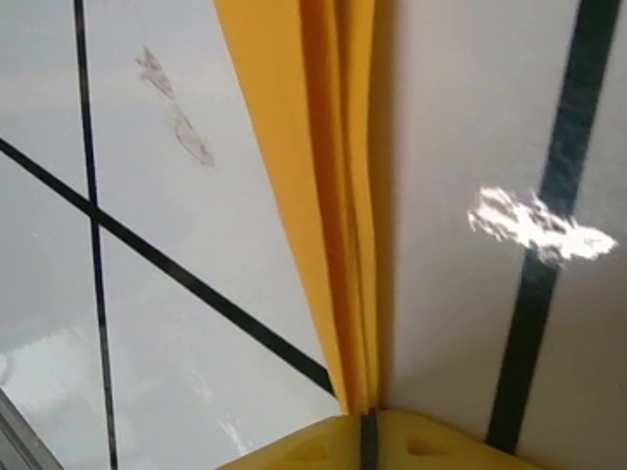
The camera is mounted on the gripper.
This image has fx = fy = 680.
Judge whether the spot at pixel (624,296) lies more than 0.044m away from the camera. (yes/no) yes
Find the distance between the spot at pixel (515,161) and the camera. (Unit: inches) It's about 3in away.
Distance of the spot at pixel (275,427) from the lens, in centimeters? The depth is 12cm.
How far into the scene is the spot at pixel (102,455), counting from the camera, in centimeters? 18cm from the camera.
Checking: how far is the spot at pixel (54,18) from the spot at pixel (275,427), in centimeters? ~9cm
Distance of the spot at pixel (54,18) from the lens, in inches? Roughly 5in.
